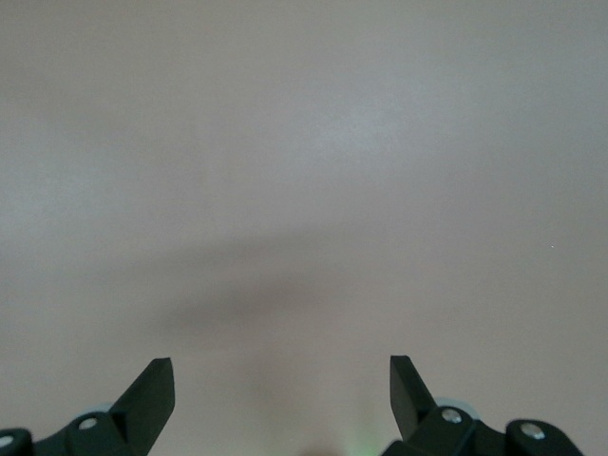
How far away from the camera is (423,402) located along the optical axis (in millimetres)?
115

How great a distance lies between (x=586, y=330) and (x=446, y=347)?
0.254 m

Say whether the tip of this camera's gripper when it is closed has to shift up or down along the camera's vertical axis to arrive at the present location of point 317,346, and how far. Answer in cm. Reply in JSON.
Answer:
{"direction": "down", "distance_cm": 15.7}

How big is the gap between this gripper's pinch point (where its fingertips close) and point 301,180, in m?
0.494

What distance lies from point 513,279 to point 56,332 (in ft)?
2.797

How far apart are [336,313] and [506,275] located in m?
0.309

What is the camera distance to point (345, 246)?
2.137ft

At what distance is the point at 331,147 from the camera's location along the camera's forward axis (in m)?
0.626

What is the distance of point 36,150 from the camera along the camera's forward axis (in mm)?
640

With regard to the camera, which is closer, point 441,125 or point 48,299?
point 441,125

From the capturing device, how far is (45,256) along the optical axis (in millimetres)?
670

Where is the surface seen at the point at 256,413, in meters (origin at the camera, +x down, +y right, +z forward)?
(0.356, -0.097, 0.707)

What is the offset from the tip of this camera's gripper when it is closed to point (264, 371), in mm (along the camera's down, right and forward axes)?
(210, -68, 529)

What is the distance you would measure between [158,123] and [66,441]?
0.608 m

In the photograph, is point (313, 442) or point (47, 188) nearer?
point (47, 188)

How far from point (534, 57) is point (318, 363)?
2.101 ft

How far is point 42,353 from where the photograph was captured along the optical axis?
704 mm

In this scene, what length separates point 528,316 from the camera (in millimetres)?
659

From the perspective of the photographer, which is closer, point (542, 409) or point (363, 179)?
point (363, 179)

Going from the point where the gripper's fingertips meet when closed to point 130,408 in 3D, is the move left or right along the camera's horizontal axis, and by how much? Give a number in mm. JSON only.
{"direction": "left", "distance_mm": 45}

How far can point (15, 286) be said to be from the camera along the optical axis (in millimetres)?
683

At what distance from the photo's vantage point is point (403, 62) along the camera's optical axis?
597 mm

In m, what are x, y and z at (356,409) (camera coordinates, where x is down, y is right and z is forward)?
(0.346, 0.096, 0.700)

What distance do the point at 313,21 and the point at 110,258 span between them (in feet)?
1.778

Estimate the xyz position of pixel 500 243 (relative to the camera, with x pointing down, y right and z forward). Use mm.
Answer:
(25, 339, 639)
